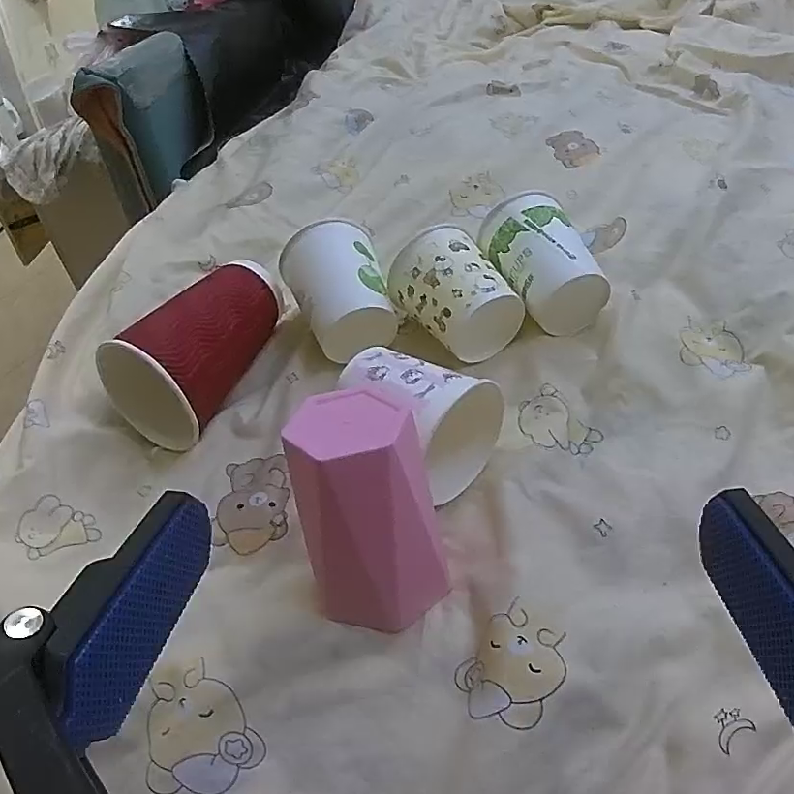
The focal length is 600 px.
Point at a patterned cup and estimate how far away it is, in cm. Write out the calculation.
Location: (448, 288)
Endpoints: (406, 244), (506, 344)
Apparent size = √((506 − 406)² + (344 − 244)²) = 141 px
True size ≈ 9.0 cm
Depth = focal length × true size ÷ apparent size = 600 × 9.0 ÷ 141 = 38.3 cm
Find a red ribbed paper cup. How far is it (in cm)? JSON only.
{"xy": [174, 366], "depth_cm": 32.1}
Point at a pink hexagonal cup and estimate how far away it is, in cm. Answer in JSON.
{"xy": [351, 444], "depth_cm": 21.7}
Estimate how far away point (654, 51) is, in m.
0.875
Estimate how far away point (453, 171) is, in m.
0.586
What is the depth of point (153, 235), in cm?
49.1
